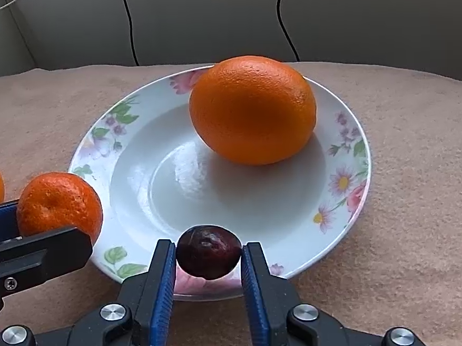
1. I'd like to know the width of the large orange at (251, 106).
a: 0.12 m
b: 0.07 m
b
2. what is distance of the flowered plate at (157, 180) to the camera
a: 0.21 m
b: 0.15 m
a
3. how far away is the dark plum-like fruit at (207, 251) from the camera in this shot
a: 0.24 m
b: 0.35 m
c: 0.17 m
d: 0.11 m
d
